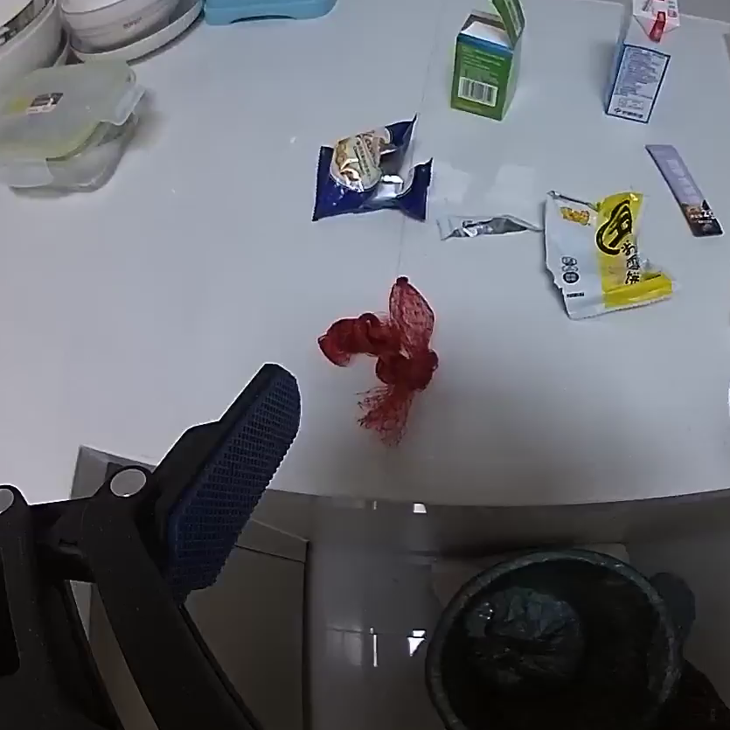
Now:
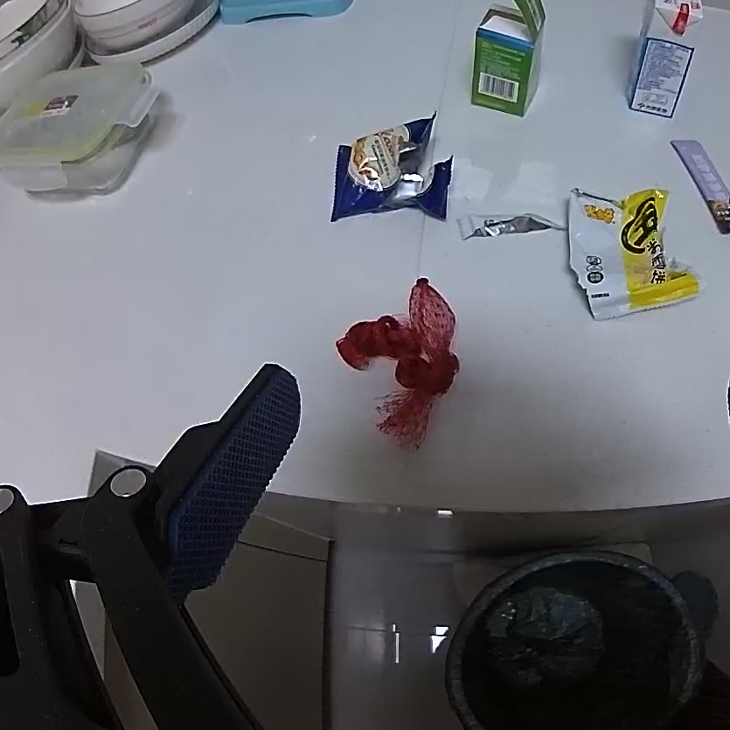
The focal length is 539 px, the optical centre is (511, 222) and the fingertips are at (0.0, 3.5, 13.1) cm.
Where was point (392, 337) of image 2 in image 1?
[373, 334]
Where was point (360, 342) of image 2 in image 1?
[342, 339]
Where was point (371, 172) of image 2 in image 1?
[353, 173]
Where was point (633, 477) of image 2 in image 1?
[610, 474]
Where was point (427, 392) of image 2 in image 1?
[407, 388]
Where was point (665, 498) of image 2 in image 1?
[642, 494]
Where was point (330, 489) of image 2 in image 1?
[311, 483]
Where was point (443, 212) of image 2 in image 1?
[423, 213]
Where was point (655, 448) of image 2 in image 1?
[631, 446]
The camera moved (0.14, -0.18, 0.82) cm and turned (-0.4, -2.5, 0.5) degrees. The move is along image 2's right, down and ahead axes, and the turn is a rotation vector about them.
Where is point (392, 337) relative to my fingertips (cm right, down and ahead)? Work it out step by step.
Same point in image 1: (373, 334)
Lens distortion: small
Corrected for the turn = (373, 334) rotated by (0.4, 2.5, -0.5) degrees = (399, 330)
Parallax in x = 399 - 392 = 7 px, too small to triangulate
Depth by eye ~ 28.8 cm
Right of the camera ~ -6.6 cm
Down from the camera ~ 6.3 cm
Offset = (right, down, depth) - fingertips = (-6.6, 6.3, 28.8) - (0.0, 3.5, 13.1) = (-6.6, 2.8, 15.7) cm
Between the fingers? no
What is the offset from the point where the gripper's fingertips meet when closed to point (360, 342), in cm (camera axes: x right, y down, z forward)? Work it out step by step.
Same point in image 1: (342, 339)
Lens distortion: small
Corrected for the turn = (342, 339) rotated by (0.4, 2.5, -0.5) degrees = (369, 335)
Parallax in x = 369 - 360 = 9 px, too small to triangulate
Depth by eye ~ 28.5 cm
Right of the camera ~ -8.4 cm
Down from the camera ~ 6.6 cm
Offset = (right, down, depth) - fingertips = (-8.4, 6.6, 28.5) - (0.0, 3.5, 13.1) = (-8.4, 3.1, 15.4) cm
Between the fingers? no
